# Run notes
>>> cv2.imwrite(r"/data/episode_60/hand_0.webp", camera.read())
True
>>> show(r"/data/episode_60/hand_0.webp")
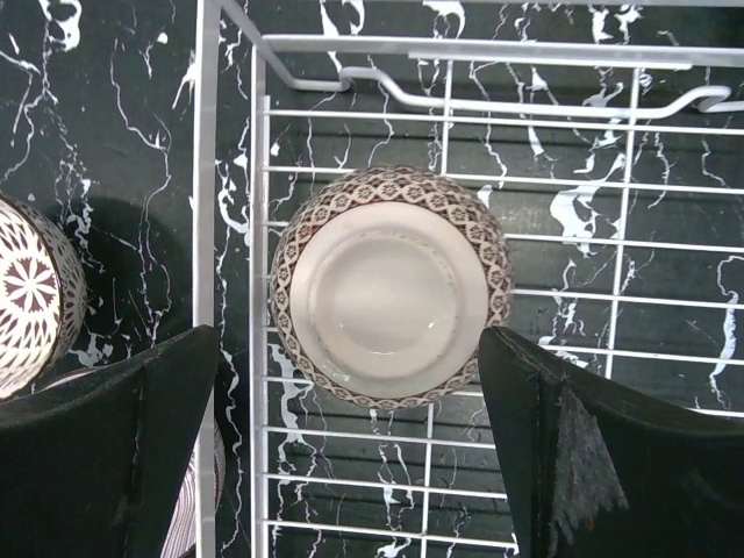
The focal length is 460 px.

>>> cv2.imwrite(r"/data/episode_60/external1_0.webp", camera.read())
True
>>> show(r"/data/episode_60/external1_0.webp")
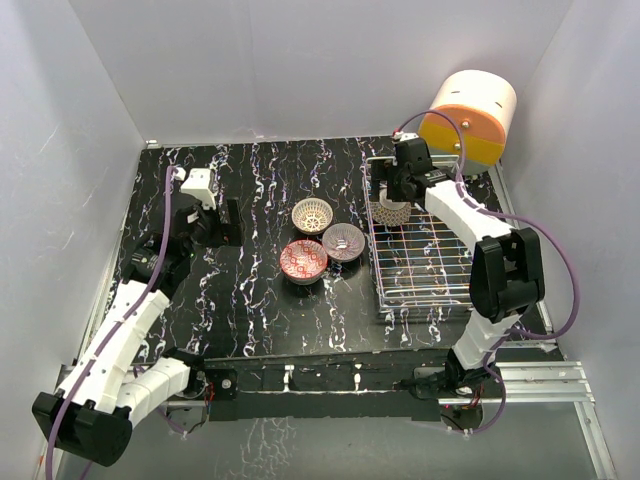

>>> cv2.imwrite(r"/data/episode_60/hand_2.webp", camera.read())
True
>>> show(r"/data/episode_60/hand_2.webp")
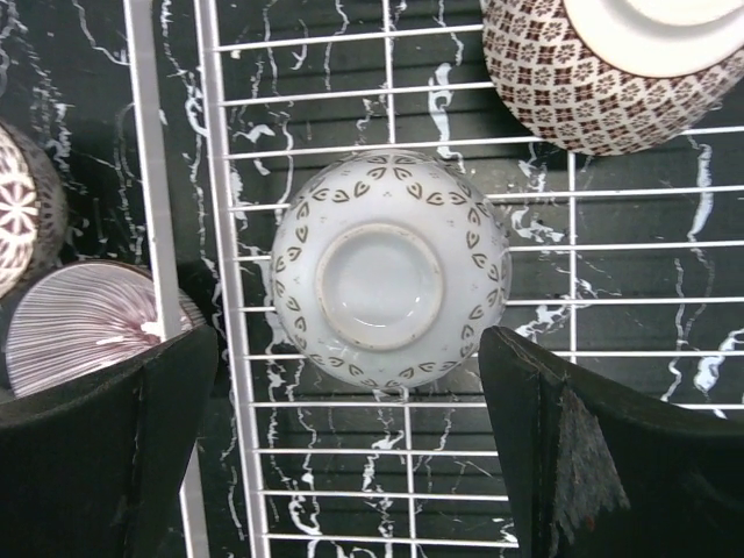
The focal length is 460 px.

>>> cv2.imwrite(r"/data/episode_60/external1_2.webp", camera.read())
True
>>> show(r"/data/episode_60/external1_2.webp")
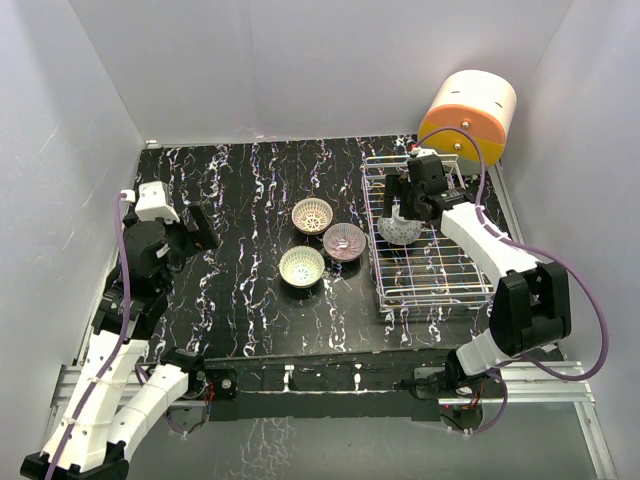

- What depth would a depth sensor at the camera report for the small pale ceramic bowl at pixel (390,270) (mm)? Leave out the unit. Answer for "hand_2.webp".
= 172
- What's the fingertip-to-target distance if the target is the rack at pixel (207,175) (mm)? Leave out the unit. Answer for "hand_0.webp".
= 75
